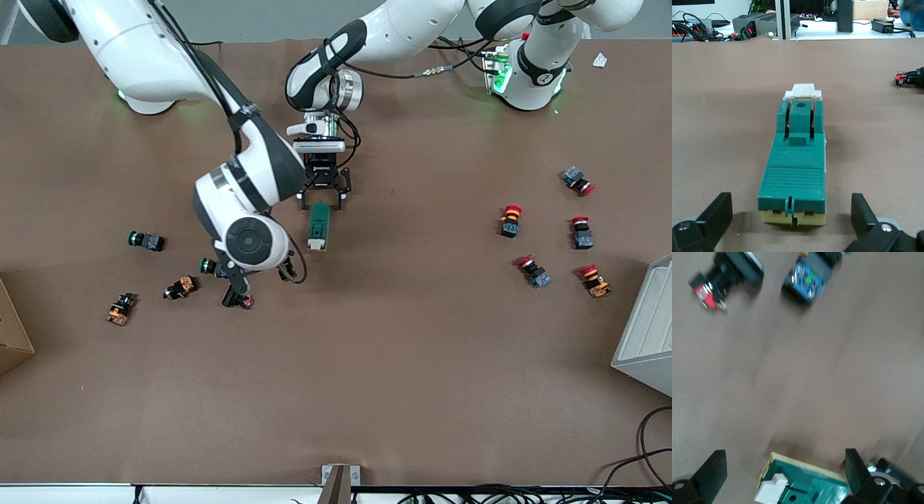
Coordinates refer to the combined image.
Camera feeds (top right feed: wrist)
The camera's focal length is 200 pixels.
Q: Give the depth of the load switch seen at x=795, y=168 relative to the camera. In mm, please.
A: approximately 145 millimetres
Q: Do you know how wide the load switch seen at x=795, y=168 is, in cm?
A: approximately 4.3 centimetres
